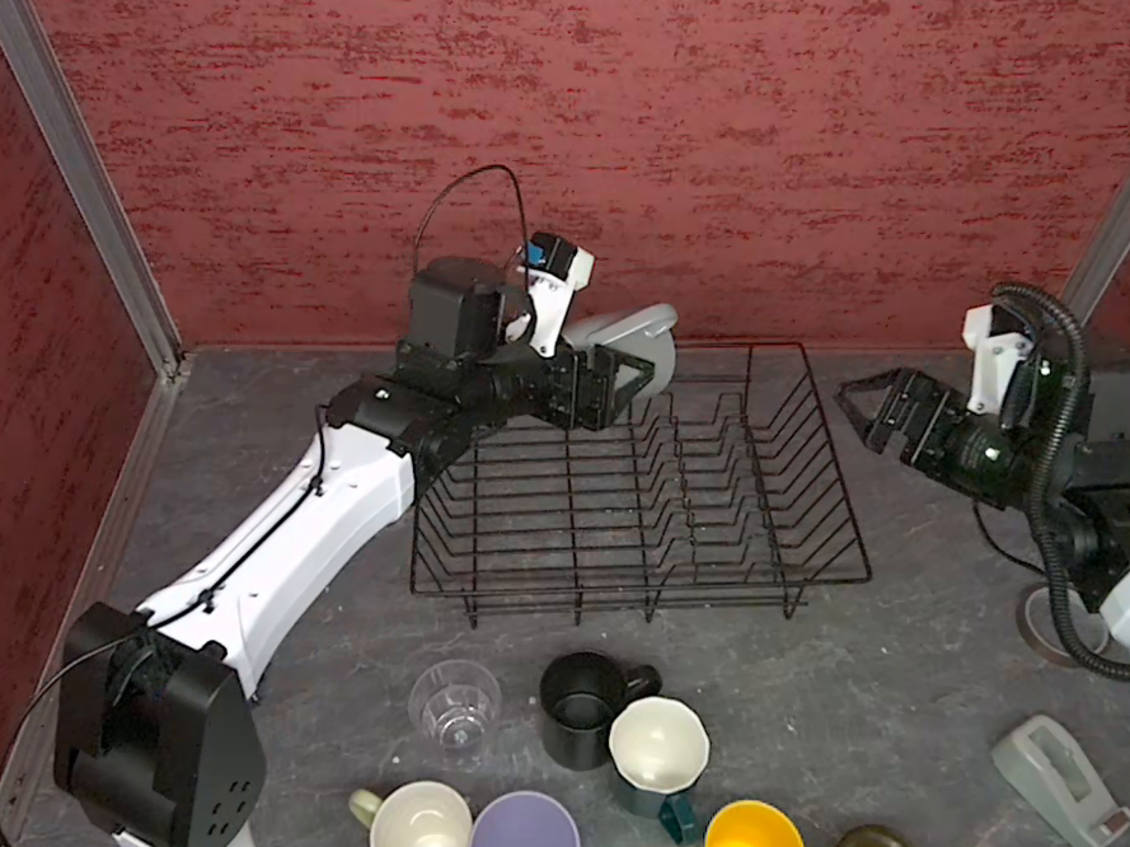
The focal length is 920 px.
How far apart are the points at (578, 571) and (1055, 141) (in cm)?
71.8
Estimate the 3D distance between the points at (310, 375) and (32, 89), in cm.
43.7
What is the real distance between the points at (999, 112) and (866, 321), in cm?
31.5
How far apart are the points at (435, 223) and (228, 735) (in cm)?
76.9
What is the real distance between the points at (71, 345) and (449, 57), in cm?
53.5
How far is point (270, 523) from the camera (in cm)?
52.9
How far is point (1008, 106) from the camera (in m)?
0.998
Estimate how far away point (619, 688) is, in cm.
83.8
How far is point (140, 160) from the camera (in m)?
1.048
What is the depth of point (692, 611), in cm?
99.4
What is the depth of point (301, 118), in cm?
100.7
